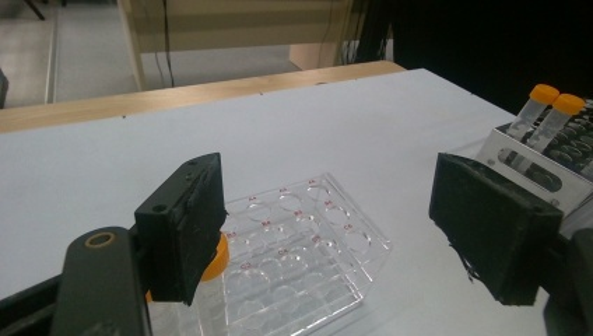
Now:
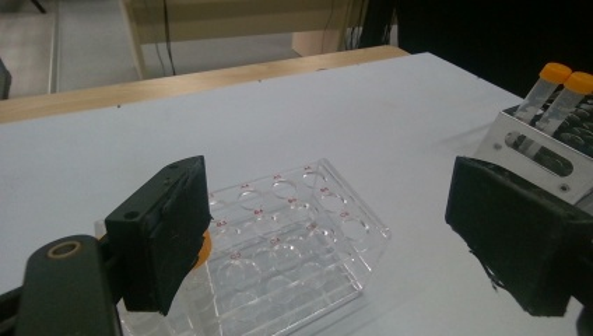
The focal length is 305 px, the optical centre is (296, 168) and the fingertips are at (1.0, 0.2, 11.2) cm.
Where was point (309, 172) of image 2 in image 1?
[313, 186]
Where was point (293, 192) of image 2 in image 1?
[298, 205]
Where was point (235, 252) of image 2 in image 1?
[245, 262]
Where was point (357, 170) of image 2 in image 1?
[356, 183]
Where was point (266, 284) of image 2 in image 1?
[272, 293]
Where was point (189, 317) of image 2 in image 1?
[201, 324]
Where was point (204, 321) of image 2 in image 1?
[216, 329]
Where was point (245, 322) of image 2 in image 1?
[252, 330]
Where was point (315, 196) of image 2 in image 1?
[318, 209]
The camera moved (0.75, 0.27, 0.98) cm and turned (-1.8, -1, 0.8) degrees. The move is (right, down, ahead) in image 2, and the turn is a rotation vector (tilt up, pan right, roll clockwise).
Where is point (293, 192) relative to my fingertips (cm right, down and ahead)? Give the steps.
Same point in image 1: (298, 205)
Lens distortion: small
With the camera's turn undone = (298, 205) rotated by (1.8, 1, -0.8) degrees = (304, 195)
Shift in x = 304 − 293 = 11 px
Pixels from centre = 304 − 296 = 8 px
Depth = (focal length × move right − pixels from centre × move ahead) / shift = (305 × 0.75 − 8 × 0.98) / 11 = (228.75 − 7.84) / 11 = 220.91 / 11 = 20.1 cm
Right of the camera = (x − centre x) × depth / focal length = (293 − 296) × 20.1 / 305 = -0.2 cm
Down from the camera = (y − centre y) × depth / focal length = (192 − 168) × 20.1 / 305 = 1.6 cm
From the fingertips = (right, down, depth) − fingertips = (-0.2, 1.6, 20.1) − (1.0, 0.2, 11.2) = (-1.2, 1.4, 8.9) cm
Would the fingertips close on that exact spot? no
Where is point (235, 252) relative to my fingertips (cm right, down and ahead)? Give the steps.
Same point in image 1: (245, 262)
Lens distortion: small
With the camera's turn undone = (245, 262) rotated by (1.8, 1, -0.8) degrees = (252, 252)
Shift in x = 252 − 235 = 17 px
Pixels from centre = 252 − 296 = -44 px
Depth = (focal length × move right − pixels from centre × move ahead) / shift = (305 × 0.75 − (-44) × 0.98) / 17 = (228.75 − (-43.12)) / 17 = 271.87 / 17 = 16.0 cm
Right of the camera = (x − centre x) × depth / focal length = (235 − 296) × 16.0 / 305 = -3.2 cm
Down from the camera = (y − centre y) × depth / focal length = (252 − 168) × 16.0 / 305 = 4.4 cm
From the fingertips = (right, down, depth) − fingertips = (-3.2, 4.4, 16.0) − (1.0, 0.2, 11.2) = (-4.2, 4.2, 4.8) cm
Would the fingertips close on that exact spot? no
